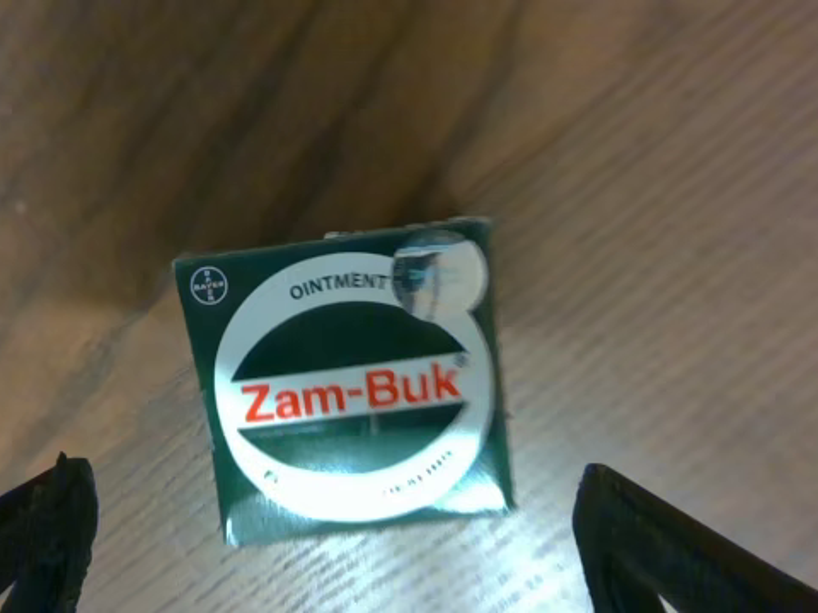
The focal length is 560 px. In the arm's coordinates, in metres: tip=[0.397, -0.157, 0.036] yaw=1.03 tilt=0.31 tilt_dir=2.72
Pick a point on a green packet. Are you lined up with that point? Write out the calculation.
Green packet: pixel (341, 322)
Where the gripper would land: (336, 465)
Error right in the picture ~ 0.001 m
Error up in the picture ~ 0.030 m
Picture right, in the arm's axes = (cos(yaw), sin(yaw)) = (cos(1.03), sin(1.03)) = (0.515, 0.857)
Picture up, in the arm's axes = (-sin(yaw), cos(yaw)) = (-0.857, 0.515)
Move = error right * picture right + error up * picture up = 0.001 * (0.515, 0.857) + 0.030 * (-0.857, 0.515) = (-0.025, 0.016) m
Target = tip + move = (0.397, -0.157) + (-0.025, 0.016) = (0.372, -0.141) m
Length of the move = sqrt((-0.025)**2 + 0.016**2) = 0.030 m
Lined up (within 0.02 m)? 0.030 >= 0.02, so no
